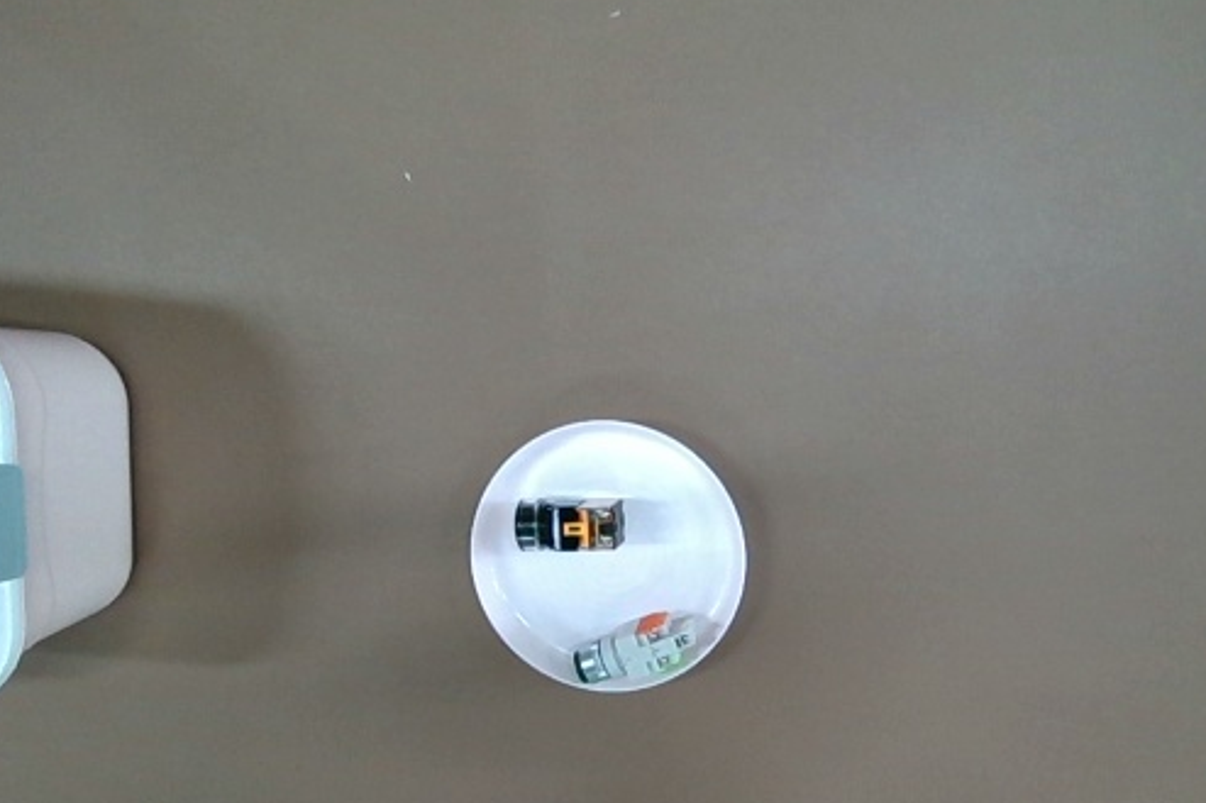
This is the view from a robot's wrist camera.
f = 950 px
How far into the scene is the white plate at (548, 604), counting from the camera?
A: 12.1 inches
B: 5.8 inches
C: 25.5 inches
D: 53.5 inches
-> C
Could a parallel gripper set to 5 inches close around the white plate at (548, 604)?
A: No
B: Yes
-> A
